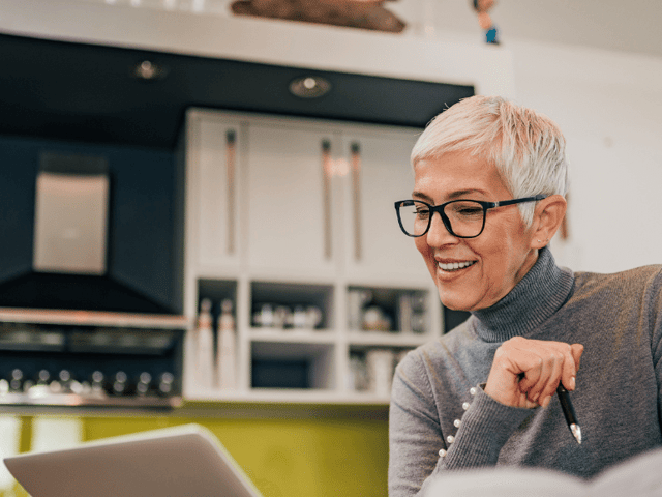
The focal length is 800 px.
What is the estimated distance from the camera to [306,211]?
3.14 metres

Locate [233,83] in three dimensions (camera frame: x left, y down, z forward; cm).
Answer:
(36, -61, 294)

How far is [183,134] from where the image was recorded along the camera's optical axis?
3201 millimetres

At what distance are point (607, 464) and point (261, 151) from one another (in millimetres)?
2177

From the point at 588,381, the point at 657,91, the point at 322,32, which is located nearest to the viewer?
the point at 588,381

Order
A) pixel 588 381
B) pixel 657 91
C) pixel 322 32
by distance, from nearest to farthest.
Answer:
pixel 588 381 < pixel 322 32 < pixel 657 91

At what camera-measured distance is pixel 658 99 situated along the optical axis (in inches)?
159

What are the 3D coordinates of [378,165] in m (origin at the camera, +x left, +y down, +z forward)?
(-0.19, -0.34, 3.28)

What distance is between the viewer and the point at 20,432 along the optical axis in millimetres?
2799

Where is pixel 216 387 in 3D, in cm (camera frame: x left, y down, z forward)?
(42, 51, 293)

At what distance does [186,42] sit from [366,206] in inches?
38.0

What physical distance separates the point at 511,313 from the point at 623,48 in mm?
3135

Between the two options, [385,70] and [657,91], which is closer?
[385,70]

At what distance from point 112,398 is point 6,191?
105cm

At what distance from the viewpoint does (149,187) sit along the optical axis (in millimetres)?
3466

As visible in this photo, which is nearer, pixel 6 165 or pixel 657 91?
pixel 6 165

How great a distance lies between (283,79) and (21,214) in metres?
1.25

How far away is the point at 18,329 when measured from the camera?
278 centimetres

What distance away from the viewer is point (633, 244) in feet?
10.3

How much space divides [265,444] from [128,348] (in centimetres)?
68

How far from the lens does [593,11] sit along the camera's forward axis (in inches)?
146

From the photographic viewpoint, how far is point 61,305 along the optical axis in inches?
112
